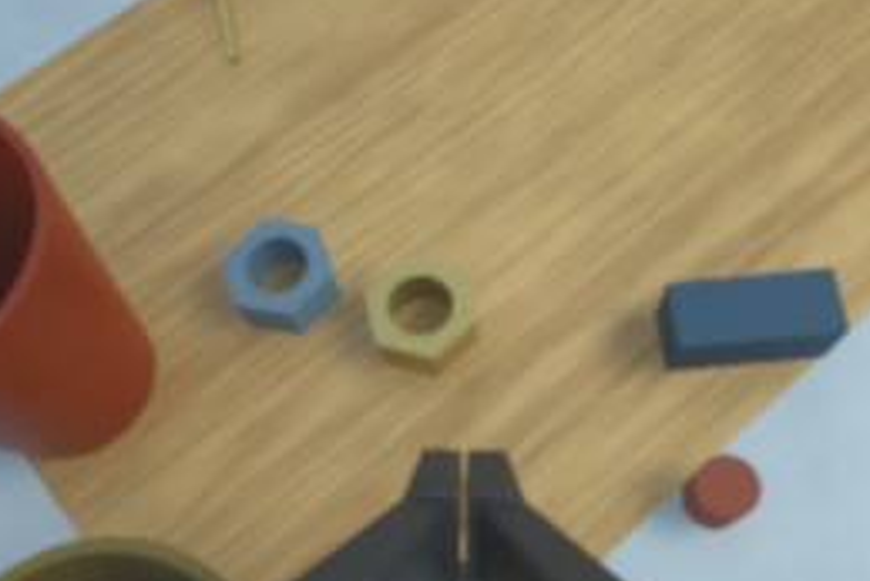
Is the nut at pixel column 263, row 260 less than 10 inches from where the fingers end? Answer in JSON.
=> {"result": true}
For this frame, decide whether the end effector is aligned with the cap to within 2 inches. Answer in JSON.
=> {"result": false}
For alignment with the block, is a left correction of the hand required? Answer in JSON.
=> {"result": false}
Relative to my fingertips, how far to the side is the nut at pixel column 411, row 290? Measure in inches. Answer in JSON. Count right as positive.
=> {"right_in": -0.7}
Would the gripper still be short of the block after advancing 2 inches in the direction it points? Answer in JSON.
=> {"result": true}
Teleop check: in the wrist view, should I jog up or down to line up with the surface at column 485, row 199, and how far? Measure in inches. Answer in JSON. Count down as positive.
=> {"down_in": -1.7}
